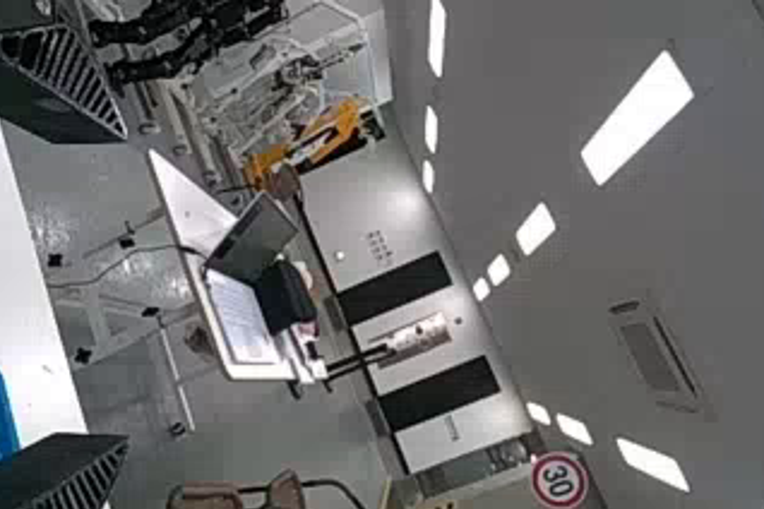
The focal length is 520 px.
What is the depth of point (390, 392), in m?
8.688
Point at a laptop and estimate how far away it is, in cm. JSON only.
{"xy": [248, 250], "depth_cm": 137.6}
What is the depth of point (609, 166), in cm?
327.4
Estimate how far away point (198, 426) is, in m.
2.571
